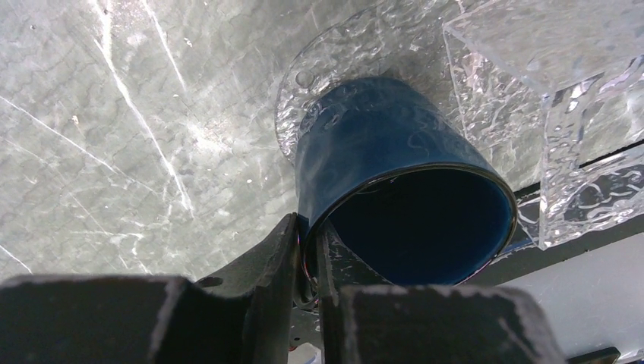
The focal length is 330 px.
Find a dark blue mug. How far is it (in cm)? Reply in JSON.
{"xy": [412, 196], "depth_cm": 19.4}
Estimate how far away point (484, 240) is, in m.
0.149
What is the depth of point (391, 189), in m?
0.208
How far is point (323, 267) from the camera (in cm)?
8.7
